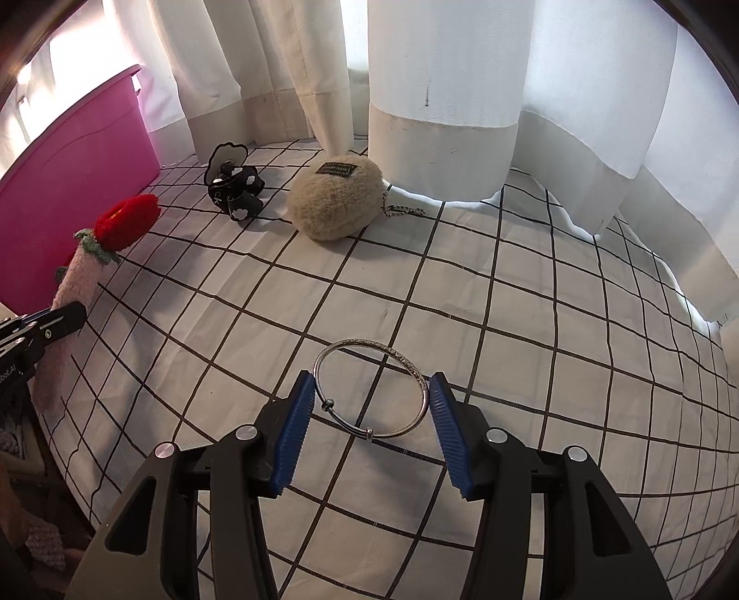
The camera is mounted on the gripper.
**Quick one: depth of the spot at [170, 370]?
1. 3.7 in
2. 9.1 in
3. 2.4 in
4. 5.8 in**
4

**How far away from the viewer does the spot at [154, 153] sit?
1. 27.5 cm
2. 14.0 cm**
1

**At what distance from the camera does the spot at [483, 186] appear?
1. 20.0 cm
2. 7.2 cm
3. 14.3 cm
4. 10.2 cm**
1

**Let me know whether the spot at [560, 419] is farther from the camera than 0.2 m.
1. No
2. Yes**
1

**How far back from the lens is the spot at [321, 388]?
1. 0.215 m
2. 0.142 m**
2

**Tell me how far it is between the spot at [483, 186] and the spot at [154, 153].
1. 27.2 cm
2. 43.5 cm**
2

